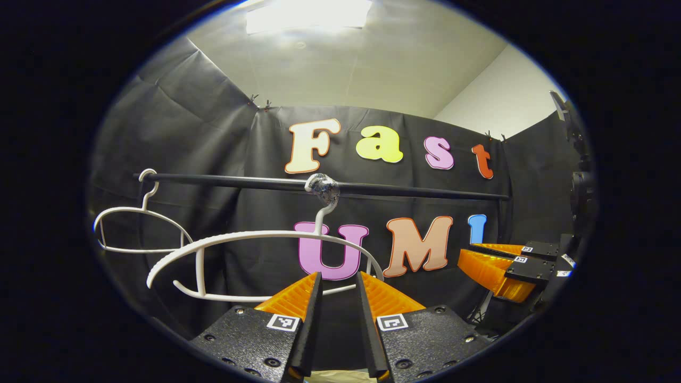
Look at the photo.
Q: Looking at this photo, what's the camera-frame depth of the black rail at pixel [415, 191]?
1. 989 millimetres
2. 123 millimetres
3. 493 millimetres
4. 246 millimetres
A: 4. 246 millimetres
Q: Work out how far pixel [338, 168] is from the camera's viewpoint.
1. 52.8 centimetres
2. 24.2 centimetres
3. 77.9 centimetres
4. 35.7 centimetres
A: 3. 77.9 centimetres
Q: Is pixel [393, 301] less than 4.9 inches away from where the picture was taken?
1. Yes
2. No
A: 1. Yes
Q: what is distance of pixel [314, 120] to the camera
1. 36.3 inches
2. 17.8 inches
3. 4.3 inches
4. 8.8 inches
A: 1. 36.3 inches
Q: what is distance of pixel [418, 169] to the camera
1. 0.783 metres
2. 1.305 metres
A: 1. 0.783 metres
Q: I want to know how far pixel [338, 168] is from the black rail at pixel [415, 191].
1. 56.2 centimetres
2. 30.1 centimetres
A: 1. 56.2 centimetres
